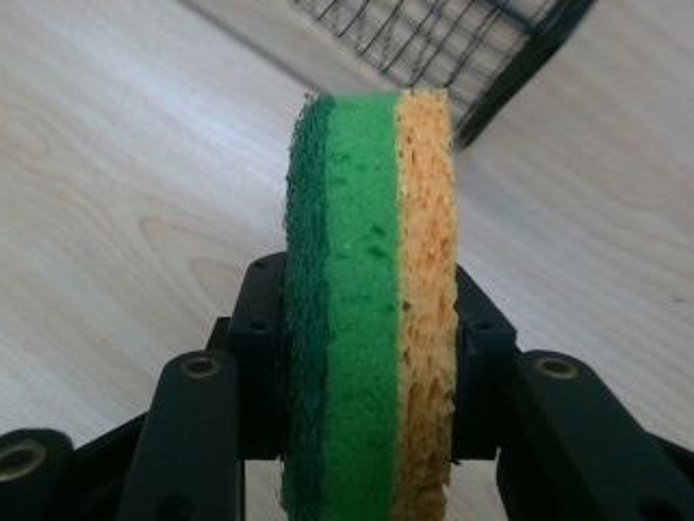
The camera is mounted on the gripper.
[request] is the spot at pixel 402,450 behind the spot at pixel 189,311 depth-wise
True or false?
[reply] False.
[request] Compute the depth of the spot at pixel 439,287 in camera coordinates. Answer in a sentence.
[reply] It's 2.8 inches away.
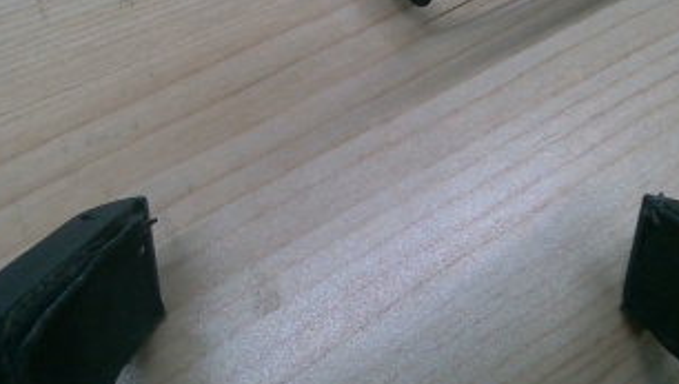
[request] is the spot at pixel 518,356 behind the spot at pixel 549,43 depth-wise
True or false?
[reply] False.
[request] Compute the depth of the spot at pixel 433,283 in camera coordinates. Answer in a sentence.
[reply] It's 3.9 inches away.
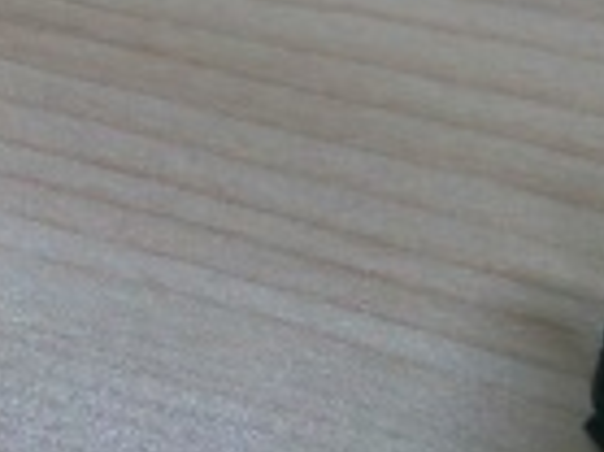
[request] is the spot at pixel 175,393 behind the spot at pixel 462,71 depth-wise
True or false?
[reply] False.
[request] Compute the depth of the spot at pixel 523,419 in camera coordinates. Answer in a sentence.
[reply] It's 4.1 inches away.
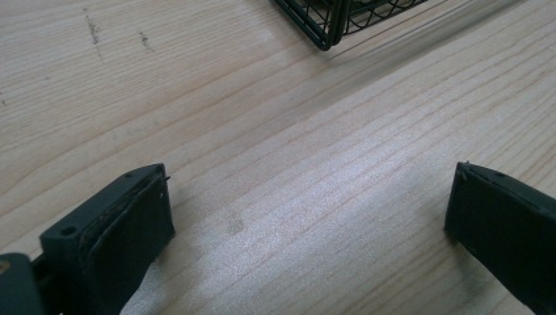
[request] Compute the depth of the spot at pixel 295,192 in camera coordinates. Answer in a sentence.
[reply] It's 4.0 inches away.
